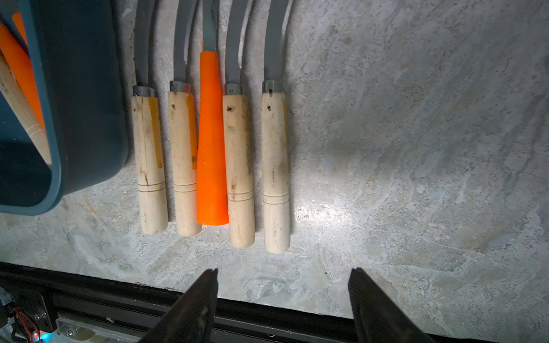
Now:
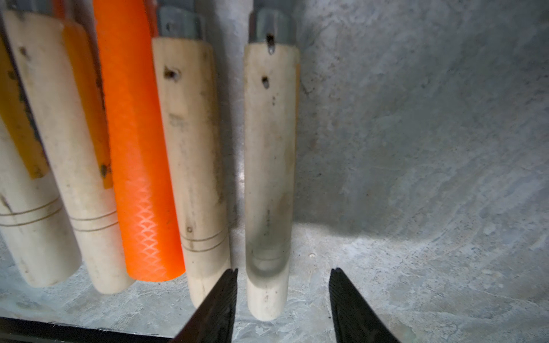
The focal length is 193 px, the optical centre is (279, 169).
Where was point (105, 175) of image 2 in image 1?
[193, 162]
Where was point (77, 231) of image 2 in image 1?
[176, 192]
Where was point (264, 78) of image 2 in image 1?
[268, 106]
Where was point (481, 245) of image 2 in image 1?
[419, 202]
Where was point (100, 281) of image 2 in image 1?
[182, 226]
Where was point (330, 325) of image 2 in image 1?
[327, 281]
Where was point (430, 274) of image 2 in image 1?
[391, 228]
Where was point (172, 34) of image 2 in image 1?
[231, 93]
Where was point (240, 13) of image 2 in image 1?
[259, 81]
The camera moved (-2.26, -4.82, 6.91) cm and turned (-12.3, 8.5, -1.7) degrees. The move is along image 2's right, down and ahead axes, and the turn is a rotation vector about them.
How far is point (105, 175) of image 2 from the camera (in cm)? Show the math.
In image 1: (193, 162)
Lens distortion: small
With the camera's turn undone = (193, 162) rotated by (12.3, -8.5, 1.7) degrees = (153, 114)
Disparity in y = 114 − 175 = -61 px
Pixels from centre = 114 − 169 = -55 px
Depth = (focal length × move down − pixels from centre × move ahead) ÷ disparity = (193 × (-4.82) − (-55) × 6.91) ÷ (-61) = (-930.26 − (-380.05)) ÷ (-61) = -550.21 ÷ (-61) = 9.0 cm
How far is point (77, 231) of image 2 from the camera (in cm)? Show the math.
In image 1: (176, 192)
Lens distortion: small
With the camera's turn undone = (176, 192) rotated by (12.3, -8.5, 1.7) degrees = (136, 147)
Disparity in y = 147 − 231 = -84 px
Pixels from centre = 147 − 169 = -22 px
Depth = (focal length × move down − pixels from centre × move ahead) ÷ disparity = (193 × (-4.82) − (-22) × 6.91) ÷ (-84) = (-930.26 − (-152.02)) ÷ (-84) = -778.24 ÷ (-84) = 9.3 cm
